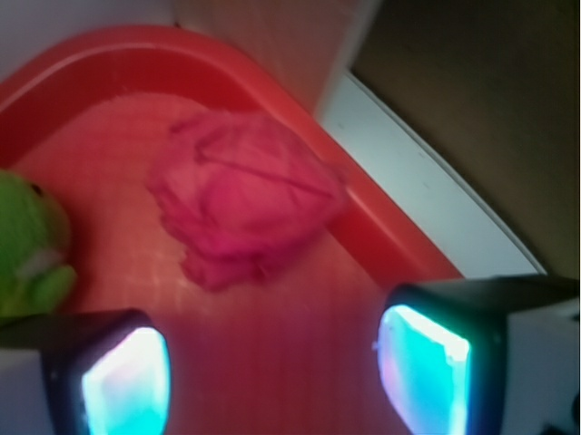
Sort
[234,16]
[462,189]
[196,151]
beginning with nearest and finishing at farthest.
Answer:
[196,151], [234,16], [462,189]

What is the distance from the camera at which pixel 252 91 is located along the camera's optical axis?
0.319ft

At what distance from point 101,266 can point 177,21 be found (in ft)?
0.344

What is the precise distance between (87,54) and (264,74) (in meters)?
0.061

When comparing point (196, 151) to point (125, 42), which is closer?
point (196, 151)

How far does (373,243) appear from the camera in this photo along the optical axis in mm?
95

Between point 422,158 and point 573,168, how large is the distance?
5.2 centimetres

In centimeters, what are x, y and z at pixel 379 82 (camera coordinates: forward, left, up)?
(12.3, -4.3, 5.8)

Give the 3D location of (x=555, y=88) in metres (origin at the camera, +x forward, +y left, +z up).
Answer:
(0.075, -0.080, 0.038)

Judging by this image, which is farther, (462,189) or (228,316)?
(462,189)

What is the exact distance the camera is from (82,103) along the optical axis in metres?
0.104

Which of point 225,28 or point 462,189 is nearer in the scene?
point 225,28

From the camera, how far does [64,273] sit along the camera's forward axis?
8.1cm

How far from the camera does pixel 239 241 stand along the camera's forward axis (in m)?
0.066

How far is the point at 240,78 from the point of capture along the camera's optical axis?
0.098 metres

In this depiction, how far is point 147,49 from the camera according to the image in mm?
100

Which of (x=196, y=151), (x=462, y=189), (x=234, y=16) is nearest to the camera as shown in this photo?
(x=196, y=151)

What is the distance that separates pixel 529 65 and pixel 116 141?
13.4 cm

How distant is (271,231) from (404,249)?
1.82 inches

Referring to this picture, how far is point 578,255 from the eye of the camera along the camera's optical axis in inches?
3.97

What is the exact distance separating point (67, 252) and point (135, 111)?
0.184 feet

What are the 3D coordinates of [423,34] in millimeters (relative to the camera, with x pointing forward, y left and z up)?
(96, -50, 63)

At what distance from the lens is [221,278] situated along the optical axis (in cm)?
8.5
